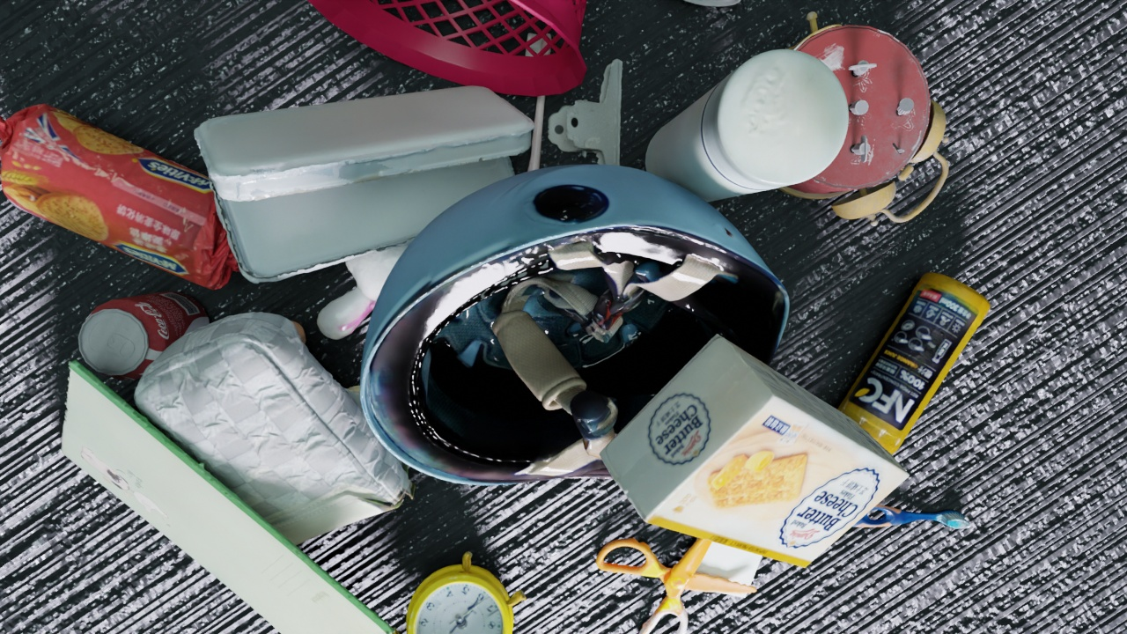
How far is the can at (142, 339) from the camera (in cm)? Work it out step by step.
Edges: (92, 369), (187, 296)
Physical size: about 8.2 cm
Apparent size = sqrt((187 - 92)^2 + (369 - 296)^2) = 120 px
Focal length: about 810 px
Depth = focal length * physical size / apparent size = 810 * 8.2 / 120 = 55.3 cm
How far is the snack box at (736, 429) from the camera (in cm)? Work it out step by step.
Edges: (666, 384), (830, 546)
Physical size: about 14.8 cm
Apparent size = sqrt((830 - 666)^2 + (546 - 384)^2) = 231 px
Depth = focal length * physical size / apparent size = 810 * 14.8 / 231 = 51.9 cm
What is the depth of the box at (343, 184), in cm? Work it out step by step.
Edges: (216, 209), (531, 119)
Physical size: about 22.4 cm
Apparent size = sqrt((531 - 216)^2 + (209 - 119)^2) = 328 px
Depth = focal length * physical size / apparent size = 810 * 22.4 / 328 = 55.3 cm
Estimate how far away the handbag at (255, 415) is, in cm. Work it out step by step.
Edges: (184, 334), (368, 518)
Physical size: about 17.7 cm
Apparent size = sqrt((368 - 184)^2 + (518 - 334)^2) = 260 px
Depth = focal length * physical size / apparent size = 810 * 17.7 / 260 = 55.1 cm
